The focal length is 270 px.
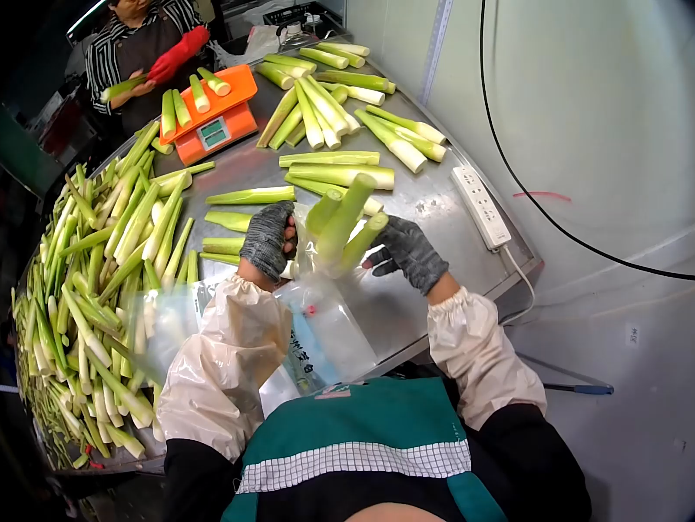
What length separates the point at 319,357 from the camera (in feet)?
1.608

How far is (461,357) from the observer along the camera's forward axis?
0.963ft

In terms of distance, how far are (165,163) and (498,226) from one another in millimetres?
1004

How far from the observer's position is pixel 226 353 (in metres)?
0.273

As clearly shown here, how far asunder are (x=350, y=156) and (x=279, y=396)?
0.531 meters

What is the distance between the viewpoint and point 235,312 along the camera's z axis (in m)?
0.283

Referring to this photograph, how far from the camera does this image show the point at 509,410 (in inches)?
9.64

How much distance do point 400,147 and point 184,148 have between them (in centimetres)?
58.5

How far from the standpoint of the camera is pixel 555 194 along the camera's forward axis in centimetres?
40.9

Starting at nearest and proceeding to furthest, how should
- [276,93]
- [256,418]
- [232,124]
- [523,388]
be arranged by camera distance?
[523,388]
[256,418]
[232,124]
[276,93]

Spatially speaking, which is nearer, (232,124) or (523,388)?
(523,388)

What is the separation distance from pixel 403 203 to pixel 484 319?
0.360 m

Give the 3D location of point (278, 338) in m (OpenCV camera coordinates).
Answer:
(-0.097, 0.107, 0.352)

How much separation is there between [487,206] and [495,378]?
1.309 feet

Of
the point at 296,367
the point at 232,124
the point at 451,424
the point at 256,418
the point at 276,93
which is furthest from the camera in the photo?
the point at 276,93

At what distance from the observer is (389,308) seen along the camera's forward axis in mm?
524

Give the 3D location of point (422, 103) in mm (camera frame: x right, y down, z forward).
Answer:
(220, -488, 696)

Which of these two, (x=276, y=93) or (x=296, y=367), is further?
(x=276, y=93)

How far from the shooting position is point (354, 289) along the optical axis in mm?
534

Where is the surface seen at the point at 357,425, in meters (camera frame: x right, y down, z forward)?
(0.007, 0.155, 0.219)

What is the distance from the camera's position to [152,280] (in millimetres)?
503

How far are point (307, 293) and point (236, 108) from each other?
0.522 m
